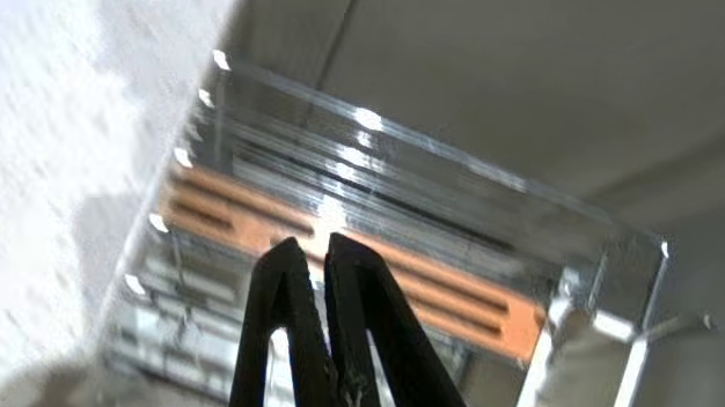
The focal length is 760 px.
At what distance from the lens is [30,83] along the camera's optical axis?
9.82 inches

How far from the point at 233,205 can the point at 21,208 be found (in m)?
0.29

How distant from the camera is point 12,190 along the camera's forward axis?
0.788 ft

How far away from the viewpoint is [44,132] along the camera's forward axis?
24.7 centimetres

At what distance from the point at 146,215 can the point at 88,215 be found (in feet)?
0.06

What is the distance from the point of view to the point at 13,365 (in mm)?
228

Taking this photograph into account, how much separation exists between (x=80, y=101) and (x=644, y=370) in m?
0.45

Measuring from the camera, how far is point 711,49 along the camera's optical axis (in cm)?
51.3

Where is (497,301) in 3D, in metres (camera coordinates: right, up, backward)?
(0.093, -0.070, -0.542)

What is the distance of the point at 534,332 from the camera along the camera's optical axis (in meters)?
0.54

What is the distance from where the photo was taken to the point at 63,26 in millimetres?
256

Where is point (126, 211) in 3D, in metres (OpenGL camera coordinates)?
(-0.080, -0.002, -0.247)

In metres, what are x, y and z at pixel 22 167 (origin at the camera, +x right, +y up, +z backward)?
(-0.114, 0.013, -0.243)

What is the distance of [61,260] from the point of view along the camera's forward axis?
23.9 centimetres

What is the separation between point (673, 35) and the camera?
0.51 m
